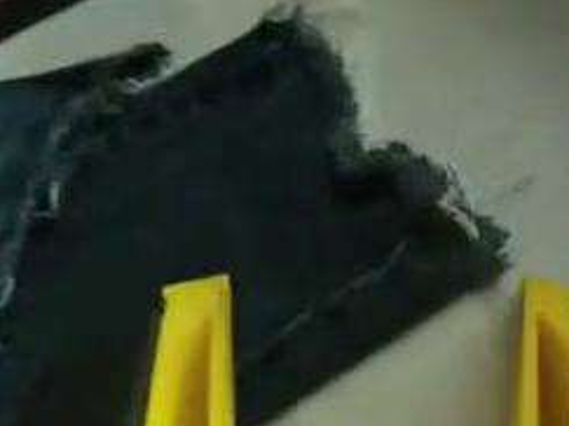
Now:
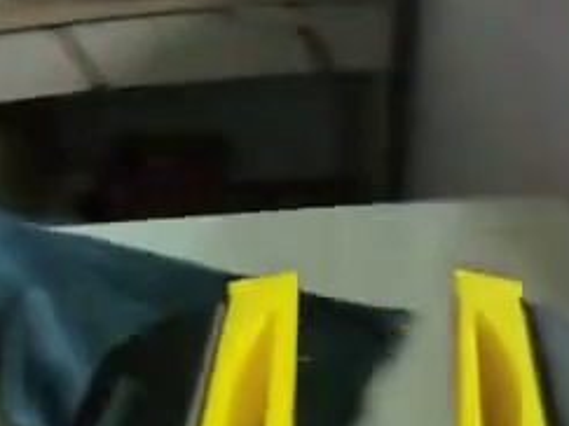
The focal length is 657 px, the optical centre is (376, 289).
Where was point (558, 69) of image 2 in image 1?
out of view
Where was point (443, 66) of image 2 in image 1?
out of view
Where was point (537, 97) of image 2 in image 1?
out of view
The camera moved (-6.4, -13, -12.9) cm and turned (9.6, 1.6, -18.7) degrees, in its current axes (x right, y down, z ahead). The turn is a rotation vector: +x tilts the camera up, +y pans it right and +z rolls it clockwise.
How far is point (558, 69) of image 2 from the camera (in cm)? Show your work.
Same point in image 1: out of view, so can't triangulate
Estimated depth: about 66.7 cm
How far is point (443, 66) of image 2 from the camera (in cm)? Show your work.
Same point in image 1: out of view, so can't triangulate
Estimated depth: about 105.0 cm
